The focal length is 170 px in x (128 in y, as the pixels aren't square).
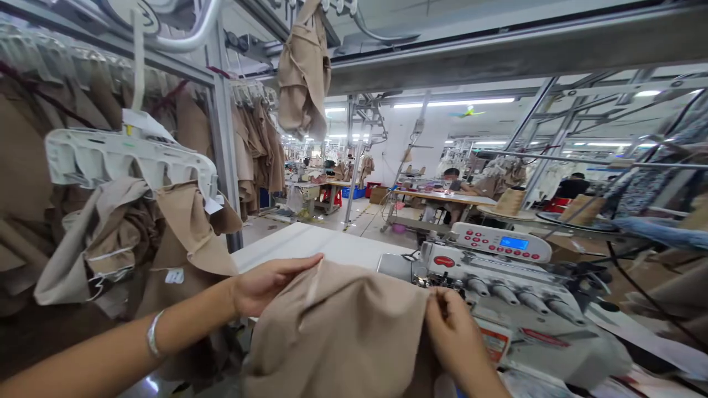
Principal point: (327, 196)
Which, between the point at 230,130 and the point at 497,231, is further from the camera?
the point at 230,130

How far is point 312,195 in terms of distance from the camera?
2.34m

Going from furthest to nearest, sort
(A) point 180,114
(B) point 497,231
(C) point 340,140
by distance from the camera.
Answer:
1. (C) point 340,140
2. (A) point 180,114
3. (B) point 497,231

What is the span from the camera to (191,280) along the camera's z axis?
30.7cm

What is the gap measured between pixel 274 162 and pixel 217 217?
0.64 meters

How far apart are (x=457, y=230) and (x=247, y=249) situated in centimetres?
65.5

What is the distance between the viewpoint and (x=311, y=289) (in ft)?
0.52

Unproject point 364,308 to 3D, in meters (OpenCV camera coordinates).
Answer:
(0.039, 0.155, 0.181)

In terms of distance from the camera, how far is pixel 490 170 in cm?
220.2

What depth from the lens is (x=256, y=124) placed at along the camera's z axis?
2.927ft

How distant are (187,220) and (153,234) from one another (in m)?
0.14

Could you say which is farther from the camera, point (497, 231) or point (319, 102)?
point (319, 102)

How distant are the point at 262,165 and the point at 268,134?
22.4cm

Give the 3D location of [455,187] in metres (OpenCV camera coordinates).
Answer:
(1.716, -0.172, 2.318)

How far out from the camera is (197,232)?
308 mm

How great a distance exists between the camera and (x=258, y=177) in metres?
1.02

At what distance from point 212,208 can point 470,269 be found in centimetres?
49.9

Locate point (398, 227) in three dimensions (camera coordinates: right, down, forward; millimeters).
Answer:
(1114, 644, 2703)

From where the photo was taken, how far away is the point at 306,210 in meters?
2.65

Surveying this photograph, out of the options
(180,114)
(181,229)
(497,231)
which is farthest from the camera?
(180,114)

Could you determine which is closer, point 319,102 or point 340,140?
point 319,102

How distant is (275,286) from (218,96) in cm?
76.3

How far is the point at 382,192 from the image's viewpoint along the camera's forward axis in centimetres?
405.1
